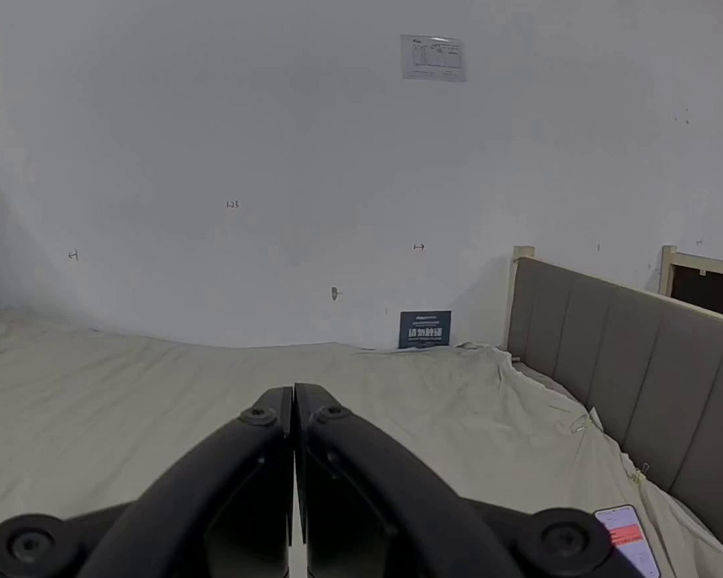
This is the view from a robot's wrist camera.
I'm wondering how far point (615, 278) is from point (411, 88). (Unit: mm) 1082 mm
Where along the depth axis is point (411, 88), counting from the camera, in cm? 109.8 cm
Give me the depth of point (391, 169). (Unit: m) 1.150 m
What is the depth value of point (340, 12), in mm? 1016 mm
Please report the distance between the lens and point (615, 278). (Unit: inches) 51.8 in
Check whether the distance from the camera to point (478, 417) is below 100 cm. yep
